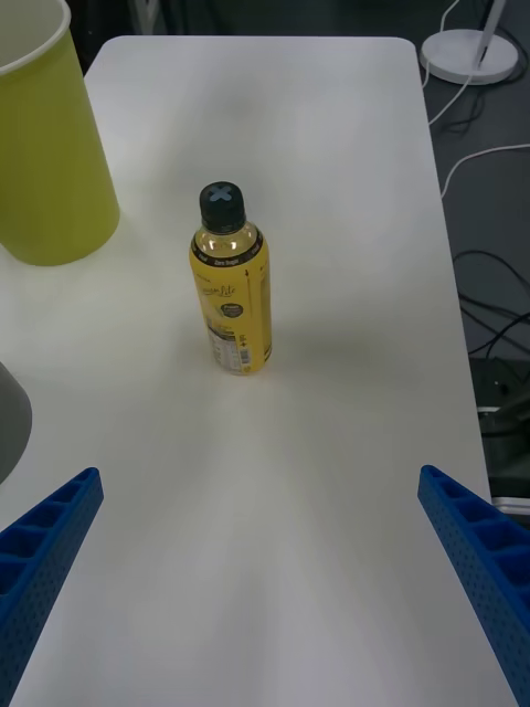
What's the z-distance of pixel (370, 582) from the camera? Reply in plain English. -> 0.353 metres or so.
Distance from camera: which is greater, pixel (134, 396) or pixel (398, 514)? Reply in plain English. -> Pixel (134, 396) sits farther back.
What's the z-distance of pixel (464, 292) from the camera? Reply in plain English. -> It's 1.480 metres away.
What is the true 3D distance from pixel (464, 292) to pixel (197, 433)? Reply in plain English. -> I get 1.329 metres.
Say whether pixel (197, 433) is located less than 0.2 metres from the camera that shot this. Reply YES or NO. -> NO
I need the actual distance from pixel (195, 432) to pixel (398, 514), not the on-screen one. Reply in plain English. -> Somewhere around 0.201 metres.
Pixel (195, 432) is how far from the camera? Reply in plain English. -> About 0.426 metres from the camera.
